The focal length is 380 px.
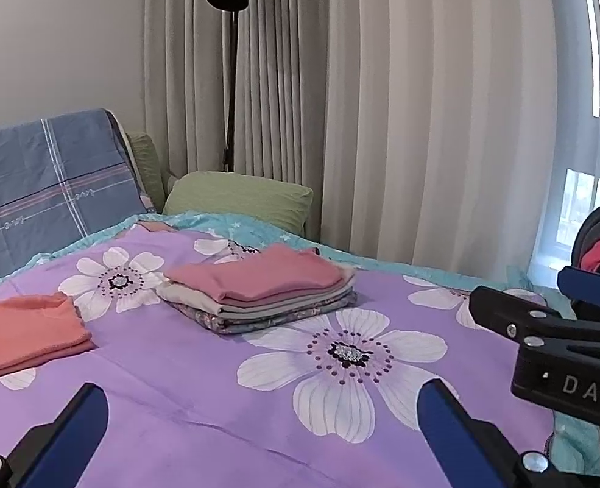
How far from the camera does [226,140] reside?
1.34 m

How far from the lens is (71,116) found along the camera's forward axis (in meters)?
1.11

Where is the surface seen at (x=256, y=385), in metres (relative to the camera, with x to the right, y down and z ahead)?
(-0.042, 0.140, 0.352)

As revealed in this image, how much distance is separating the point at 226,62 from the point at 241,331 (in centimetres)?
112.2

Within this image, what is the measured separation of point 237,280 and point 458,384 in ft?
1.08

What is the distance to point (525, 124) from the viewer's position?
748 mm

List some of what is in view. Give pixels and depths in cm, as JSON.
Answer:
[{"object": "purple flowered bedspread", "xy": [178, 419], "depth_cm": 30.3}]

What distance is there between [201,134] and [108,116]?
14.61 inches

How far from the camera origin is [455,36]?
0.80m

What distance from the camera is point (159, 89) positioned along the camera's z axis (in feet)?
4.70

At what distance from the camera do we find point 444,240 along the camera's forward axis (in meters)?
0.98

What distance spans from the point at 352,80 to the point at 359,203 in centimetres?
38.5

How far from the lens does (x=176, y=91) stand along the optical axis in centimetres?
138.2

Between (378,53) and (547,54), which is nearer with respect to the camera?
(547,54)

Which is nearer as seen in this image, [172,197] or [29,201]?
[29,201]

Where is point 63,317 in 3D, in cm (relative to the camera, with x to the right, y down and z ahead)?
(-36.0, 10.6, 48.4)

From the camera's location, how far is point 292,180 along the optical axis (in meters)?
1.20

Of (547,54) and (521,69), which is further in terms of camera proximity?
(521,69)
